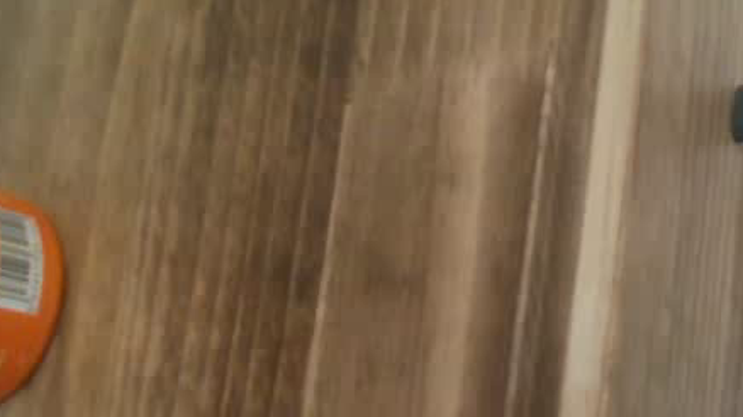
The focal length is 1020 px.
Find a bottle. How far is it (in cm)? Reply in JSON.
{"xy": [5, 311], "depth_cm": 23.4}
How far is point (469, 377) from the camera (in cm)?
18.7
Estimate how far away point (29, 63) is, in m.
0.272
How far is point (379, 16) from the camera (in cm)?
21.0
